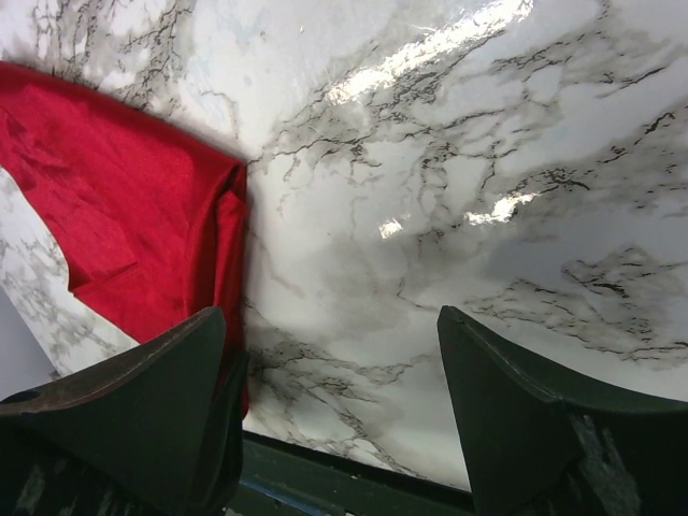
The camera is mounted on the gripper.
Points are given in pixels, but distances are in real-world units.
| point (199, 352) distance from point (388, 128) | 10 cm |
| measured depth of point (367, 501) | 29 cm |
| range point (324, 100) to point (393, 461) | 21 cm |
| far object point (324, 100) vs point (23, 199) | point (23, 199) |
| point (199, 352) vs point (276, 315) nearer camera | point (199, 352) |
